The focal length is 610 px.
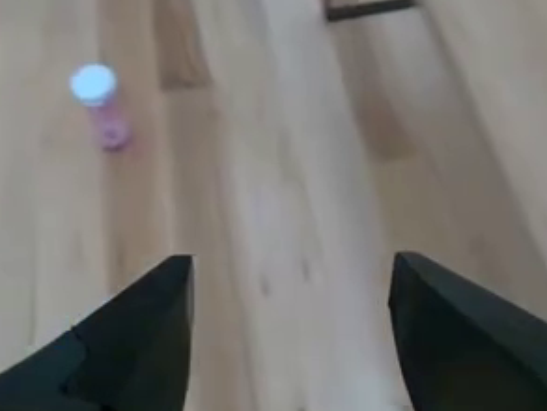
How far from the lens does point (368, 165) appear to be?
0.401 m

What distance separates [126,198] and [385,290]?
0.570 feet

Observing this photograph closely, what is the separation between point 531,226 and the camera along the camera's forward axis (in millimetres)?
218

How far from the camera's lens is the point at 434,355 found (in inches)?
3.50

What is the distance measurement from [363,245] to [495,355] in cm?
30.4

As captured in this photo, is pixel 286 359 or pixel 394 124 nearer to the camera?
pixel 286 359

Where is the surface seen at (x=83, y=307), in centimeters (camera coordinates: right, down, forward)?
(-11.4, 6.1, 35.7)

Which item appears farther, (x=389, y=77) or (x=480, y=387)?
(x=389, y=77)

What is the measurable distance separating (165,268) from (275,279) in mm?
270

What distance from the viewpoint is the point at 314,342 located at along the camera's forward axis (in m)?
0.348

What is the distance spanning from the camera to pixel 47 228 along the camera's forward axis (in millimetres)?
382

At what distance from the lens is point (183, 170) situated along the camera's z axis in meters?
0.402

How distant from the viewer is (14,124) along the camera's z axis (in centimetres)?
42.1

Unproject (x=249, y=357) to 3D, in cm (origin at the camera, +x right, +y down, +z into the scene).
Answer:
(-1.4, 8.5, 34.4)

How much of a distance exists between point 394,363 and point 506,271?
8.9cm

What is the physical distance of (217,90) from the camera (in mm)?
433

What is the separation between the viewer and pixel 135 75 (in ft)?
1.442

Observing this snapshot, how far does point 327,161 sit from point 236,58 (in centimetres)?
11.1

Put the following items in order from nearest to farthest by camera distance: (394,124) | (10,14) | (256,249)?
(256,249)
(394,124)
(10,14)

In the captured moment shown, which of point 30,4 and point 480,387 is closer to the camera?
point 480,387

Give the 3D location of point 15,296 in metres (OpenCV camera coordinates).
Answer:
(-0.157, 0.055, 0.360)

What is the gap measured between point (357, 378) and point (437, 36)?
7.31 inches

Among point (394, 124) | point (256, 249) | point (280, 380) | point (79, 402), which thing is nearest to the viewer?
point (79, 402)
